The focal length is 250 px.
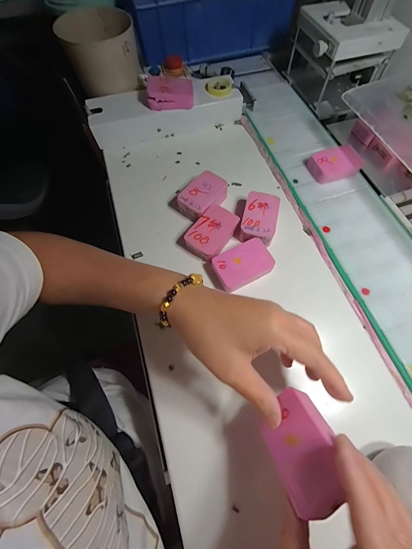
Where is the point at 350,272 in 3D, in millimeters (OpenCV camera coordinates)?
(189, -4, 320)

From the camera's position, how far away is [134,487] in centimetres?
27.5

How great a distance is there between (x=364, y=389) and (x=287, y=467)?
148mm

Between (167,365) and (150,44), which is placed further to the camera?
(150,44)

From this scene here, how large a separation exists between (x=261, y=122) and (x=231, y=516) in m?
0.53

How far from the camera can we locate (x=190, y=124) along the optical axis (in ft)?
1.39

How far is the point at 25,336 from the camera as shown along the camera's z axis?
1.398ft

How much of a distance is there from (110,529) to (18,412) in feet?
0.36

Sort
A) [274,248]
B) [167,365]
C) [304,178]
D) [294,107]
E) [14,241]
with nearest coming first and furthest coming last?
[14,241] → [167,365] → [274,248] → [304,178] → [294,107]

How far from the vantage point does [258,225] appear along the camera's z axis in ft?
1.07

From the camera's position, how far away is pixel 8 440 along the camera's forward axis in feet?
0.60

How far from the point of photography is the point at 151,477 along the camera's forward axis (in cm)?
31.4

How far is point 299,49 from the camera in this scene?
44.3 centimetres

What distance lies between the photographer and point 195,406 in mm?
282

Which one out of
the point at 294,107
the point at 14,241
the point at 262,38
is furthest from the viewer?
the point at 262,38

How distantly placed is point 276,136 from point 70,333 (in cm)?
49.0

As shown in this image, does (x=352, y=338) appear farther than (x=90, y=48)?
No

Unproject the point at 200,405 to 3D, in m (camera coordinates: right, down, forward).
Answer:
(-0.004, 0.135, 0.281)

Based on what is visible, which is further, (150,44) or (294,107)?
(150,44)

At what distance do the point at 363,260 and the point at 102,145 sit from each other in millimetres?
439

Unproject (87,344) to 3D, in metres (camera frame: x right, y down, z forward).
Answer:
(-0.206, 0.119, 0.472)

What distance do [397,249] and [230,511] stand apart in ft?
1.15

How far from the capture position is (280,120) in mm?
429
